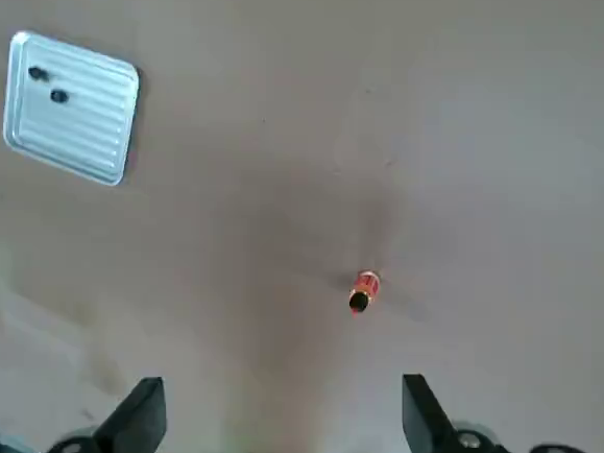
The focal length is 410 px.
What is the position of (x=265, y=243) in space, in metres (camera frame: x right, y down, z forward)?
(-0.056, 0.027, 0.630)

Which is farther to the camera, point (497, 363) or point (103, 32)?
point (103, 32)

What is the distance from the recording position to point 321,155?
58.3 centimetres

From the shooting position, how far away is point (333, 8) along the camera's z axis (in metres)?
0.547

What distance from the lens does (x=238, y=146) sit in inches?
24.33

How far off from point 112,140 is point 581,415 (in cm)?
81.3

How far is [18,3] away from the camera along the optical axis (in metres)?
0.692

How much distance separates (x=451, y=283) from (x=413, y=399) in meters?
0.473

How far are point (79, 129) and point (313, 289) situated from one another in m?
0.477

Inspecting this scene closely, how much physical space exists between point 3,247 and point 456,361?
0.848 m

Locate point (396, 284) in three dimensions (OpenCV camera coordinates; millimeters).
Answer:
(137, 84, 580)

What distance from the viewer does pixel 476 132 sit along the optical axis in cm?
51.8

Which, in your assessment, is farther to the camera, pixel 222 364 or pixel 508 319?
pixel 222 364

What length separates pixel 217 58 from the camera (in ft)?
1.988

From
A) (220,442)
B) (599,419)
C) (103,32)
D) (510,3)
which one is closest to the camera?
(510,3)

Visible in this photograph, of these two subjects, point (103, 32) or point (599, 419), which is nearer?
point (599, 419)

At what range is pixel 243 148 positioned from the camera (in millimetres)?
616

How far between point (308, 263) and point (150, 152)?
1.031 feet

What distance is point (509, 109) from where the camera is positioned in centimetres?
50.3

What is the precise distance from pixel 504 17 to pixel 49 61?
2.287ft

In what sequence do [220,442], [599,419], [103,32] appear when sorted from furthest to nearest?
[220,442]
[103,32]
[599,419]

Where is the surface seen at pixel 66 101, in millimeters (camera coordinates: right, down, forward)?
(-398, -211, 690)

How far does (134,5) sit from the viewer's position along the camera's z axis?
632mm
